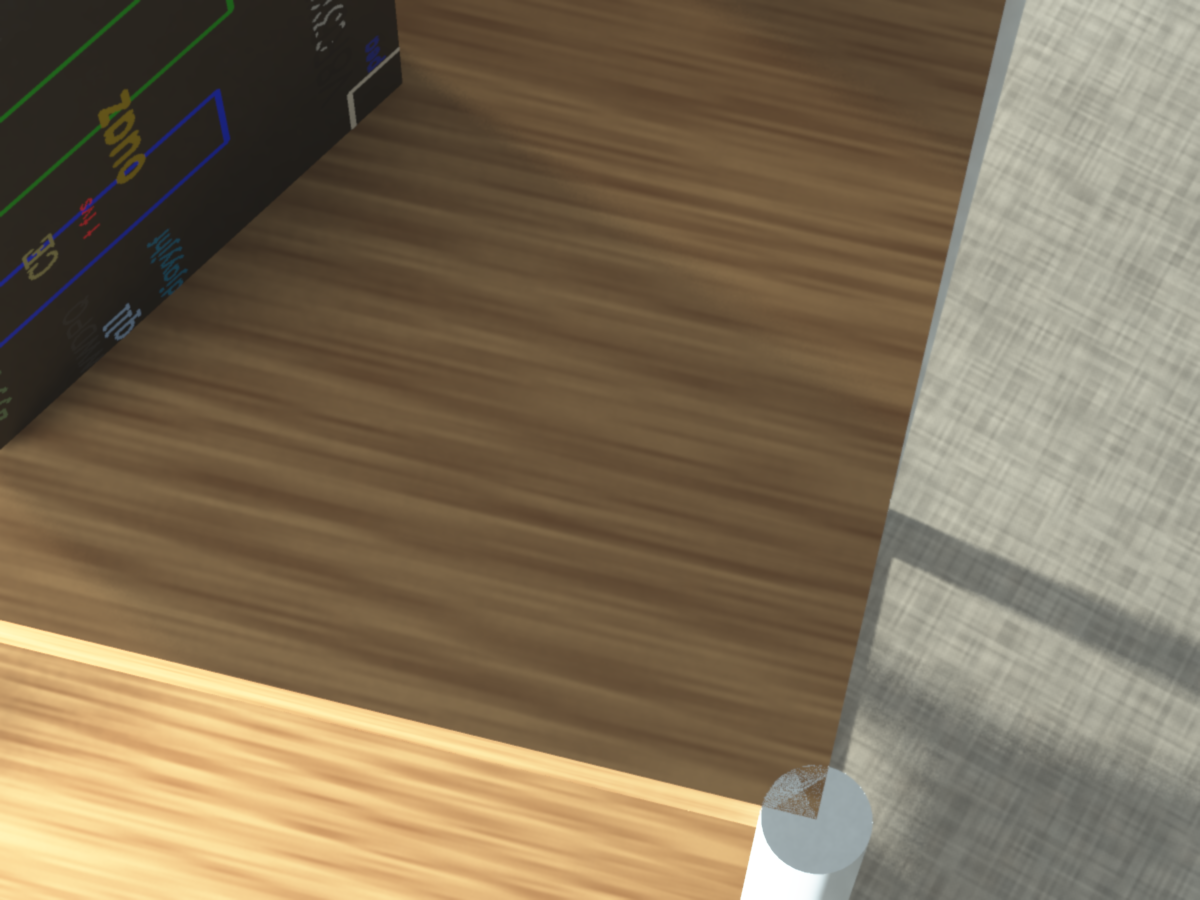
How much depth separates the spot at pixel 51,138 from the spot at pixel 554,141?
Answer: 8.5 cm
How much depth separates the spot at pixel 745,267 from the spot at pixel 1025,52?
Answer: 79.1 cm
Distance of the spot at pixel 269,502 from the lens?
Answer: 53.0 cm
